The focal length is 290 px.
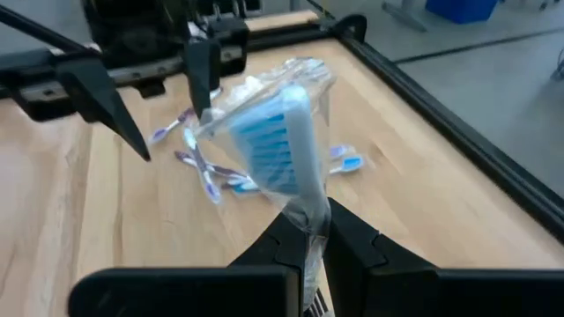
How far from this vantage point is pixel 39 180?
1.314 feet

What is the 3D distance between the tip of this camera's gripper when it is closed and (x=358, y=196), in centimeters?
28.8

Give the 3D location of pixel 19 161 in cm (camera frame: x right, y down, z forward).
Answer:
(-39.8, 0.3, 42.5)

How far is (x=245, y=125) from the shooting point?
0.242ft

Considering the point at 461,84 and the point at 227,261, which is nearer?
the point at 227,261

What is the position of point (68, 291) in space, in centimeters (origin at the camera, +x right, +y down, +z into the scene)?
(-22.9, 14.0, 30.0)

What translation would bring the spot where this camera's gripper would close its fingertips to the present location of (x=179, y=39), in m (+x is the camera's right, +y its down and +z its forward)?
(-0.096, -0.117, 0.122)

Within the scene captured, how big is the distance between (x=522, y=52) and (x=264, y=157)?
10.652 ft

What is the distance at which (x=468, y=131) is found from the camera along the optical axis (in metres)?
0.443

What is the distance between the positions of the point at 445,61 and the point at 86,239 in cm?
268.3

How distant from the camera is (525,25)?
277.5 centimetres

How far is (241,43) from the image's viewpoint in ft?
0.849

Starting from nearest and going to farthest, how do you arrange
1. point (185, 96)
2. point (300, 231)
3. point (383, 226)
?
1. point (300, 231)
2. point (383, 226)
3. point (185, 96)

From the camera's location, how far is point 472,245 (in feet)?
1.092

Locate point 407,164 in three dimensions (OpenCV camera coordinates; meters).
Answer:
(0.184, 0.007, 0.420)

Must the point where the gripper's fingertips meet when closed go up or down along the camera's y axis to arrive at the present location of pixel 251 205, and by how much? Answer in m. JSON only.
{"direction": "down", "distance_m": 0.042}

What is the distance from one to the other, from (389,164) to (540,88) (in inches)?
95.97

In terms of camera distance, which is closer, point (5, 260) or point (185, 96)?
point (5, 260)

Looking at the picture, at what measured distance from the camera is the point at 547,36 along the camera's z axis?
261.6 cm

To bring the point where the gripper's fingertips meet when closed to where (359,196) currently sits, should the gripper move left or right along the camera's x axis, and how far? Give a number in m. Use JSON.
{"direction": "right", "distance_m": 0.092}

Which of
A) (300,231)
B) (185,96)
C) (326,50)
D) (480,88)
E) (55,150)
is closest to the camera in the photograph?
(300,231)

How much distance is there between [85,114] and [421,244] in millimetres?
363

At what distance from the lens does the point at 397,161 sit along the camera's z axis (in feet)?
1.386

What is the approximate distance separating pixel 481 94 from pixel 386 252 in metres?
2.445

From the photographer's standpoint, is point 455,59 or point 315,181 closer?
point 315,181

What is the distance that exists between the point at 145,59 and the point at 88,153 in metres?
0.290

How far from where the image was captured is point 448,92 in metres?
2.029
